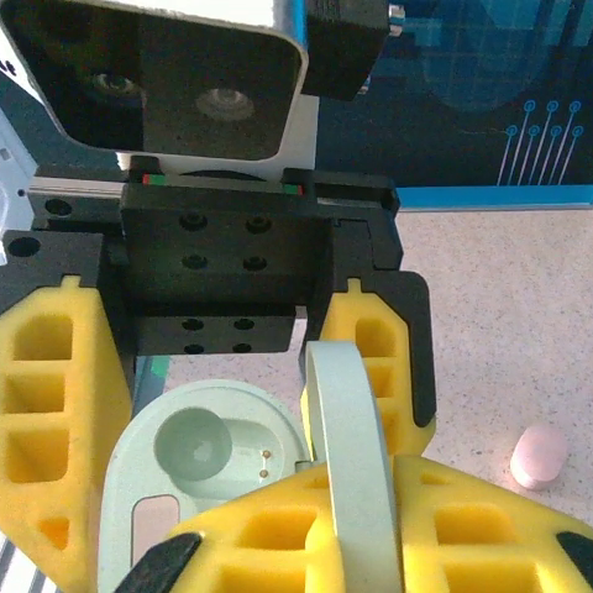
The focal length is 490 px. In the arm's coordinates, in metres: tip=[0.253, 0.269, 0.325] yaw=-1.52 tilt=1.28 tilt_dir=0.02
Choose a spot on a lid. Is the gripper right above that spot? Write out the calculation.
Lid: at (342, 433)
Spot straight below the gripper: (375, 481)
Gap right in the picture ≈ -0.007 m
Gap up in the picture ≈ -0.007 m (measured in the arm's xy plane; from this camera angle, the point appears above the landing spot)
Picture right, in the arm's axes = (cos(yaw), sin(yaw)) = (cos(-1.52), sin(-1.52)) = (0.051, -0.999)
Picture up, in the arm's axes = (-sin(yaw), cos(yaw)) = (0.999, 0.051)
Move = gap right × picture right + gap up × picture up = -0.007 × (0.051, -0.999) + (-0.007) × (0.999, 0.051) = (-0.007, 0.007) m
Target = tip + move = (0.253, 0.269) + (-0.007, 0.007) = (0.246, 0.276) m
Distance to move = √((-0.007)² + 0.007²) = 0.010 m
Lined up (within 0.02 m)? 0.010 < 0.02, so yes
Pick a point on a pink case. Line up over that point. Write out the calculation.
Pink case: at (538, 455)
Spot straight below the gripper: (375, 481)
Gap right in the picture ≈ 0.170 m
Gap up in the picture ≈ 0.174 m
Picture right, in the arm's axes = (cos(yaw), sin(yaw)) = (cos(-1.52), sin(-1.52)) = (0.051, -0.999)
Picture up, in the arm's axes = (-sin(yaw), cos(yaw)) = (0.999, 0.051)
Move = gap right × picture right + gap up × picture up = 0.170 × (0.051, -0.999) + 0.174 × (0.999, 0.051) = (0.182, -0.161) m
Target = tip + move = (0.253, 0.269) + (0.182, -0.161) = (0.435, 0.108) m
Distance to move = √(0.182² + (-0.161)²) = 0.243 m
Lined up before moving (within 0.02 m)? 0.243 ≥ 0.02, so no
